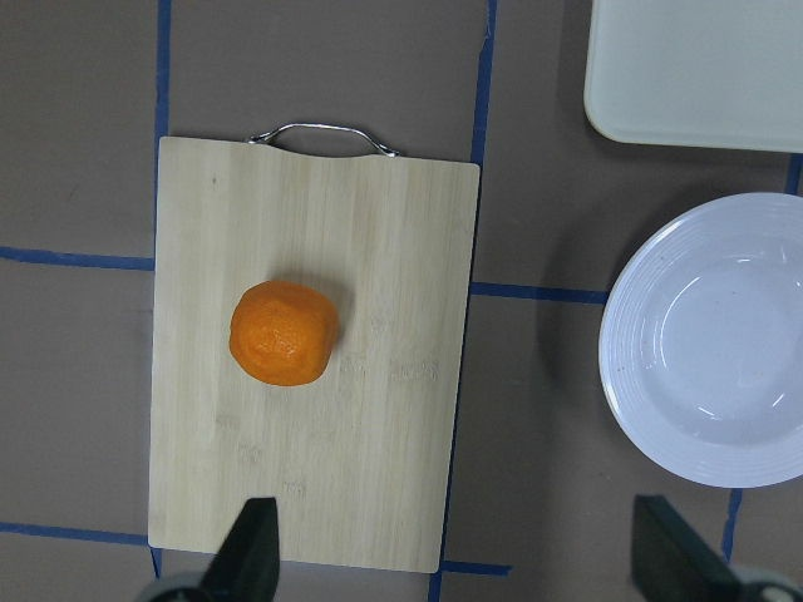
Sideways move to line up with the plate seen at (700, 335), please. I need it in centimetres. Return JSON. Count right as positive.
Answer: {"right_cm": 21.8}
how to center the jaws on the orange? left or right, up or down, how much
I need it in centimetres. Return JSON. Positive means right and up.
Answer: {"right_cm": -9.3, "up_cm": 1.8}
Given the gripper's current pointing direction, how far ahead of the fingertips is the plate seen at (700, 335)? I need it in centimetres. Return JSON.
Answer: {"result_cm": 29.3}
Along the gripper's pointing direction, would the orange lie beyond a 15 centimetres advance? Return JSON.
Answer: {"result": true}
